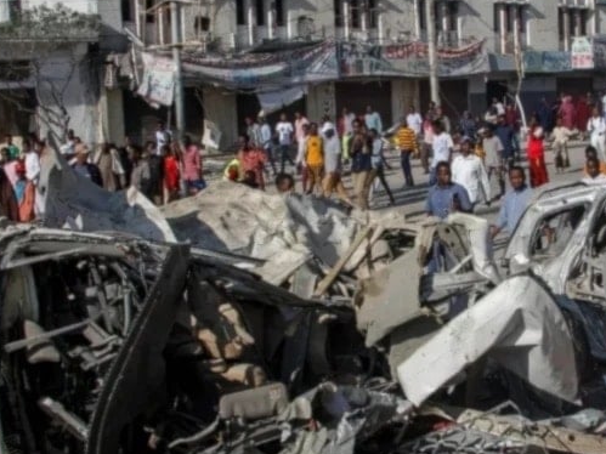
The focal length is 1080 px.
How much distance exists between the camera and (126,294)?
633 cm

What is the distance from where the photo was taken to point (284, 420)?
6.14 m

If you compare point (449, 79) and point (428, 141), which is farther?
point (449, 79)

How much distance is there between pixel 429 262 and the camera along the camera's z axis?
320 inches

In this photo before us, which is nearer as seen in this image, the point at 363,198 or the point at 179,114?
the point at 363,198

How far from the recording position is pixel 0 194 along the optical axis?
15040 millimetres

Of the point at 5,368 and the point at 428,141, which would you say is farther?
the point at 428,141

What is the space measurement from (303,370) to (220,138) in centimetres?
2552

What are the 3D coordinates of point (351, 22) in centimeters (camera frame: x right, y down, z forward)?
(163, -690, 3642)

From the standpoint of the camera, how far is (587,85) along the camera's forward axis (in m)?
43.0

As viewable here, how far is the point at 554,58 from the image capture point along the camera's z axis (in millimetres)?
40336

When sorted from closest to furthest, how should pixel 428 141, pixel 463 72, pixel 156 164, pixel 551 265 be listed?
1. pixel 551 265
2. pixel 156 164
3. pixel 428 141
4. pixel 463 72

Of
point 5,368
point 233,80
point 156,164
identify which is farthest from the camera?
point 233,80

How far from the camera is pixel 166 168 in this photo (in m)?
17.1

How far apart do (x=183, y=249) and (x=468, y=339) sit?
1.74m

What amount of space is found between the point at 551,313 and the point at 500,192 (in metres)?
12.6

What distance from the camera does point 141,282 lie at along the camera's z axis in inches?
255

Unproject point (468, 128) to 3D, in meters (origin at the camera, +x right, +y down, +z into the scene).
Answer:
(4.32, -2.59, 28.12)

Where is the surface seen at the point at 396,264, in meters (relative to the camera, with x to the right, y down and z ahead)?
(0.63, 0.25, 7.34)

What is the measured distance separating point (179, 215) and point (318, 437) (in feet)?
16.0

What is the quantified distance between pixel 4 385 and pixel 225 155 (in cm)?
2587

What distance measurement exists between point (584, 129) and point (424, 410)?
96.4ft

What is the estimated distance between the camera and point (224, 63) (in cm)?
3065
